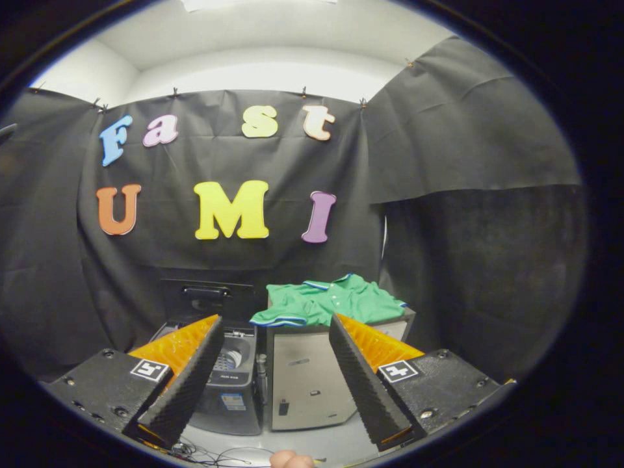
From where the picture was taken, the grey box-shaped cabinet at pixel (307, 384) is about 46.4 centimetres away.
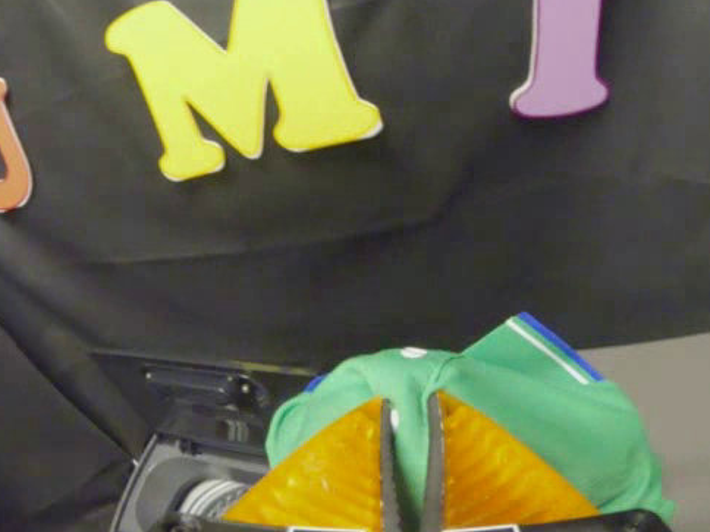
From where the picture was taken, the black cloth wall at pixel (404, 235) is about 73.9 centimetres away.
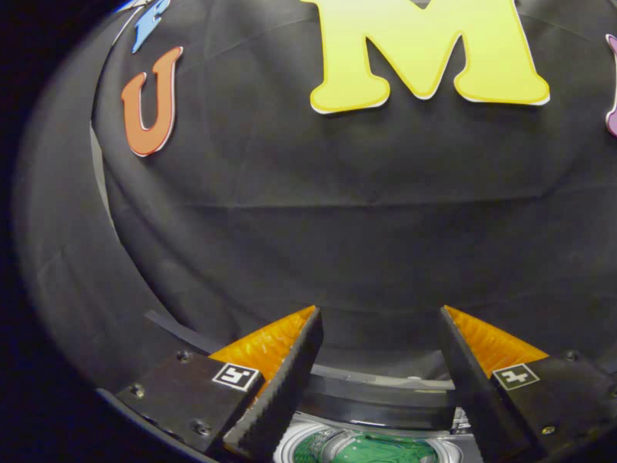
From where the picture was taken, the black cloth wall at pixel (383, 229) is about 37.4 centimetres away.
